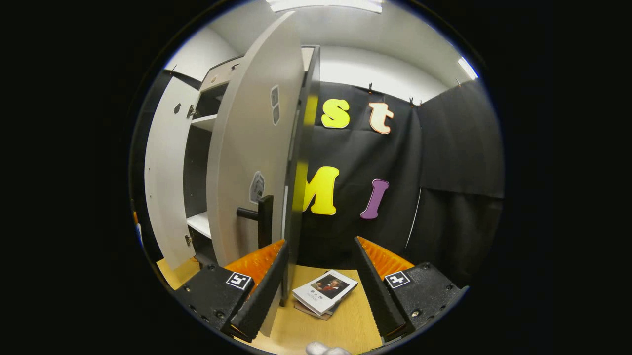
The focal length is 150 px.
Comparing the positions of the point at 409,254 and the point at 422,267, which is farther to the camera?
the point at 409,254

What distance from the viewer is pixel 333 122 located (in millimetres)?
875

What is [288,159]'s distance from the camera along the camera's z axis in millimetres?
338

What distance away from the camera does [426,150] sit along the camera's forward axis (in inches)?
32.32

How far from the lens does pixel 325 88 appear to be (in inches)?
33.00

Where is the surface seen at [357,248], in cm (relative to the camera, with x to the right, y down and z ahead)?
(4.0, 6.5, 13.1)

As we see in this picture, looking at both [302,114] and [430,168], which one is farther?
[430,168]

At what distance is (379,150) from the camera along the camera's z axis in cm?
89.8

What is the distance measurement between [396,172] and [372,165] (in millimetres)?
194

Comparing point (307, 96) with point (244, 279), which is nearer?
point (244, 279)

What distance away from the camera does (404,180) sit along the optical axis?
2.985 ft

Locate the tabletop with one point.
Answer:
(345, 330)

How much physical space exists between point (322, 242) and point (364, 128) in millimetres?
921

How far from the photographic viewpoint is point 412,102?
0.81 m

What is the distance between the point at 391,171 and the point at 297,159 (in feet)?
2.63

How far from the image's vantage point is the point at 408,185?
909 mm

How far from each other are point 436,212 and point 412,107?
3.148 feet

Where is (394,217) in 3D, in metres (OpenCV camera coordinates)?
(0.551, 0.224, 0.936)
